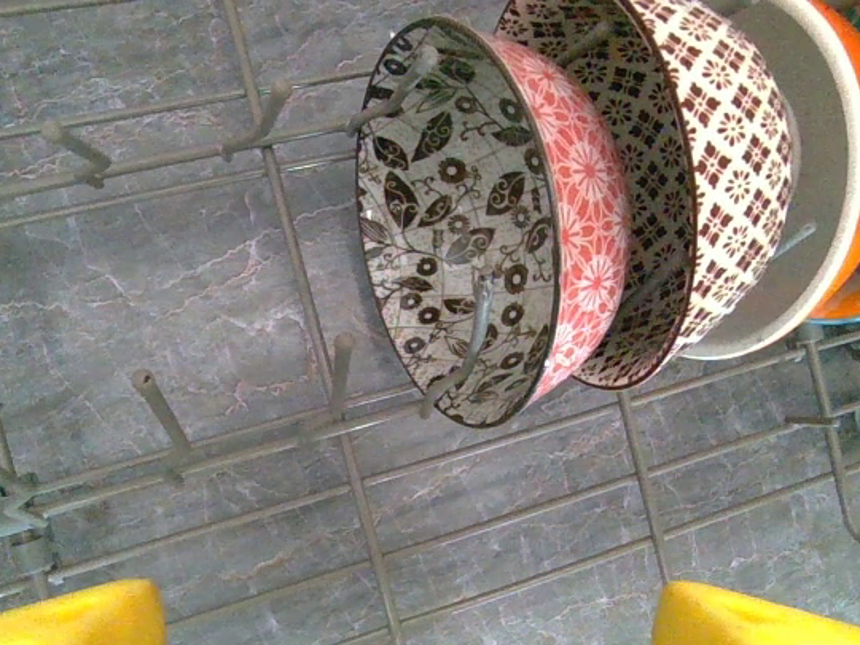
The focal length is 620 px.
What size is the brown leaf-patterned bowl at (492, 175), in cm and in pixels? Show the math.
True size ≈ 10.1 cm
Edge pixels: (492, 39), (492, 424)
Apparent size = 424 − 39 = 385 px
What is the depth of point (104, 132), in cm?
24.1
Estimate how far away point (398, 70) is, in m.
0.191
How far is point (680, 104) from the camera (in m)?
0.127
